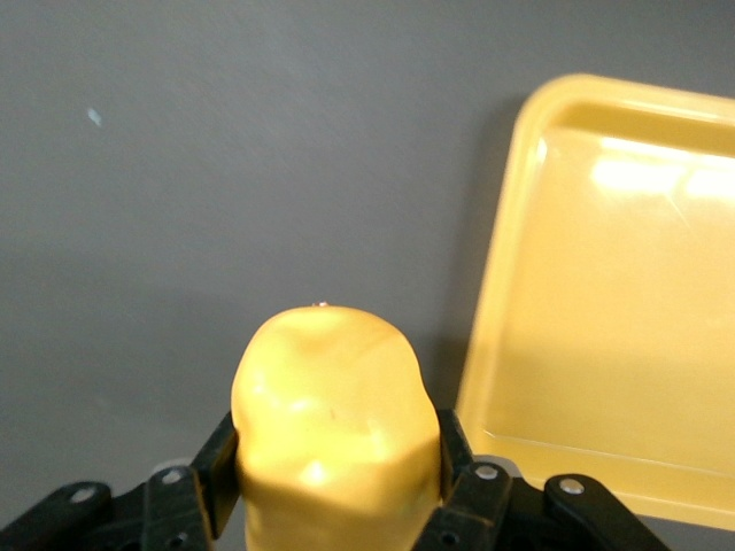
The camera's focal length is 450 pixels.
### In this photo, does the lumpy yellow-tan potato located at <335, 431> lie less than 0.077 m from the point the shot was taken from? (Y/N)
N

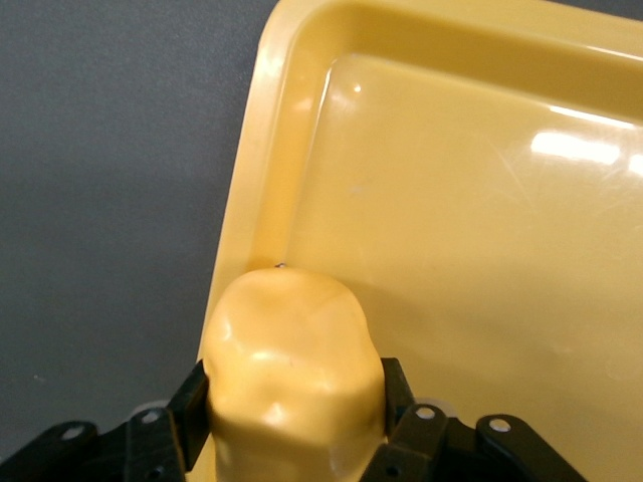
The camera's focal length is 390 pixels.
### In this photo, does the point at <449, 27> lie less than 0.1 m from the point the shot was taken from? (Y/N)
N

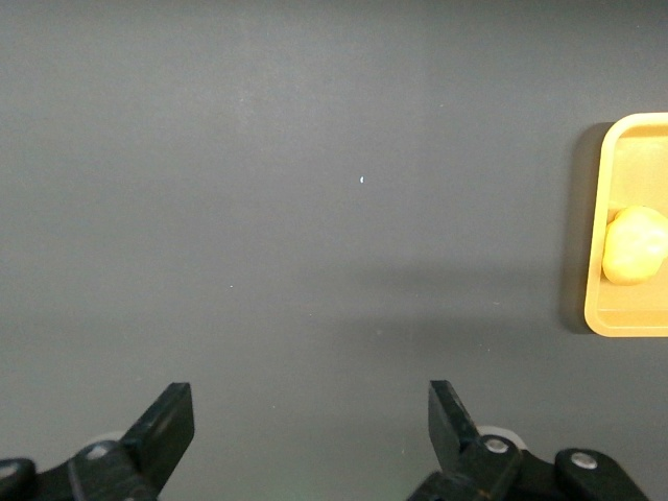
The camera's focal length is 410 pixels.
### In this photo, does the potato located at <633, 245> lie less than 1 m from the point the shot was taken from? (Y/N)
Y

